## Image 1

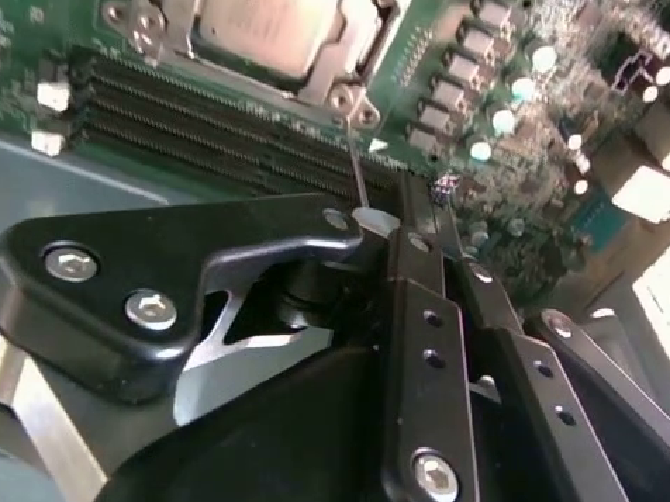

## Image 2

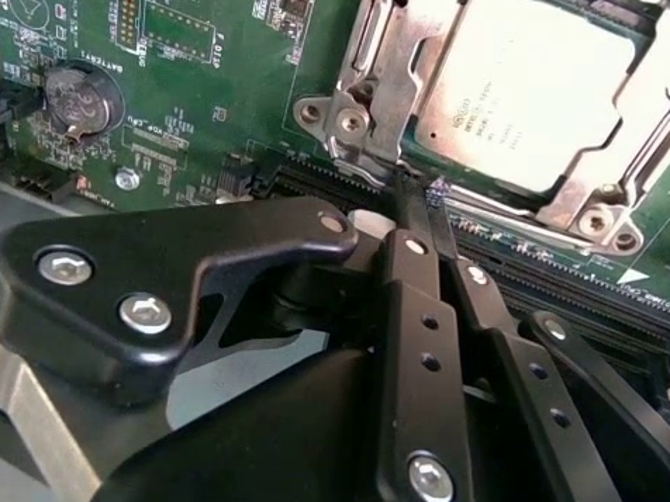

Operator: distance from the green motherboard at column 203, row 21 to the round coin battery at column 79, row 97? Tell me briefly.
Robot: ~4.6 centimetres
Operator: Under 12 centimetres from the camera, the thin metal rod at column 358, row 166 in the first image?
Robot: No
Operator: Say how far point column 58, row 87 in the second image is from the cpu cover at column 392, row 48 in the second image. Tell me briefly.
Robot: It's about 9.9 centimetres.
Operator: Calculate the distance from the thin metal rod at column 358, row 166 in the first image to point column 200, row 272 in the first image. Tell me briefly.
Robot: Approximately 14.3 centimetres.
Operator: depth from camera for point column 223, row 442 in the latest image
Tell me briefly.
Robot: 6.5 centimetres from the camera.
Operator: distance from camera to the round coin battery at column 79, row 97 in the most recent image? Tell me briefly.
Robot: Somewhere near 16.4 centimetres.
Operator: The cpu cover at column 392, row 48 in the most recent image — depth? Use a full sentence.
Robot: The cpu cover at column 392, row 48 in the most recent image sits about 13.0 centimetres away.
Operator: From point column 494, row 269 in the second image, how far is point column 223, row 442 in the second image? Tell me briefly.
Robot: My estimate is 11.3 centimetres.
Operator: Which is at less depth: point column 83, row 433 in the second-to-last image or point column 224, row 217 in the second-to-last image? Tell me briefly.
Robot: Should be point column 83, row 433 in the second-to-last image.
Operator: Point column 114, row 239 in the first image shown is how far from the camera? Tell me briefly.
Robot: I'd estimate 8.1 centimetres.
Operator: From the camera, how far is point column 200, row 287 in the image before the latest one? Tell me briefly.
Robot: It's 8.1 centimetres away.
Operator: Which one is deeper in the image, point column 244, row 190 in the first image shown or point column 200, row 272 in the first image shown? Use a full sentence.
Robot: The more distant is point column 244, row 190 in the first image shown.
